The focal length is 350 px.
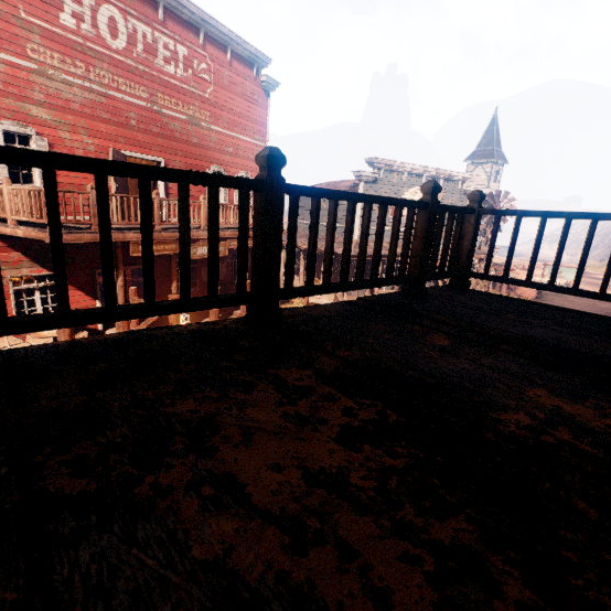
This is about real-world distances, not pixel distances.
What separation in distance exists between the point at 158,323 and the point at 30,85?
8274mm

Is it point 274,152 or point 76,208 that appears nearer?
point 274,152

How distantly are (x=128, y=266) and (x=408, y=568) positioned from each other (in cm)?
1413

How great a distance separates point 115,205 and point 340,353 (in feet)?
37.9

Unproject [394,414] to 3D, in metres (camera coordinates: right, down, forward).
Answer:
(0.36, 0.44, 1.45)

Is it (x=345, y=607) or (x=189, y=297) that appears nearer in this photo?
(x=345, y=607)

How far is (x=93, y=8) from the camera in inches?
416

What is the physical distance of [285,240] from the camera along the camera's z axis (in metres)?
24.0

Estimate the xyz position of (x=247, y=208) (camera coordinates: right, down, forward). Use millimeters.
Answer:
(-355, -581, 2135)

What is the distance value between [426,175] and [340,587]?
83.0 feet

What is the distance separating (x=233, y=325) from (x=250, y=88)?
18.5 metres

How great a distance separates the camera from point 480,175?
46307mm

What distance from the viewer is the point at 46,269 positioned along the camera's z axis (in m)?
10.6

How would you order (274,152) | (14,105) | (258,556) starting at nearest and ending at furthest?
(258,556)
(274,152)
(14,105)

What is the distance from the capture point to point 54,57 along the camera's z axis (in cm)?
988

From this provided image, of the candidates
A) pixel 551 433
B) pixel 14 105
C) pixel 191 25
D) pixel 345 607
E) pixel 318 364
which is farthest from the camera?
pixel 191 25

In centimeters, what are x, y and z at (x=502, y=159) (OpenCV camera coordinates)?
(2461, -1828, 4590)

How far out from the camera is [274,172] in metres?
2.18

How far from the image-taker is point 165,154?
45.0ft

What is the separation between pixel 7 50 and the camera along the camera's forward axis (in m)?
8.94

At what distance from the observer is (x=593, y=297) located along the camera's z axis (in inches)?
134

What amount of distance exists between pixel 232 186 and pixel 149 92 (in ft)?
45.1

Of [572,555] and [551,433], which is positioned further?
[551,433]
